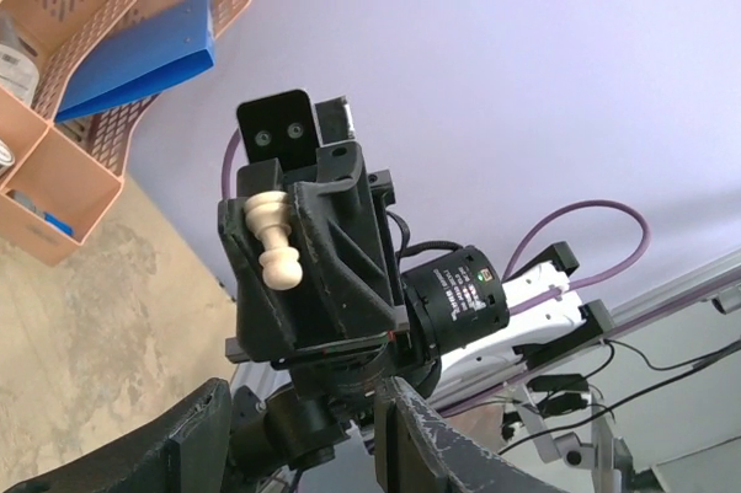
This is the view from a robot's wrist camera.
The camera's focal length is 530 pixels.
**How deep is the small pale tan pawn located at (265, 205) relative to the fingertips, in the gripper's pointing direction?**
40 millimeters

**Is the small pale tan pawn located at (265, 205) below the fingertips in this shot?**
no

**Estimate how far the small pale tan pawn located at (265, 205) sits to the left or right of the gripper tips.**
13 millimeters to the left

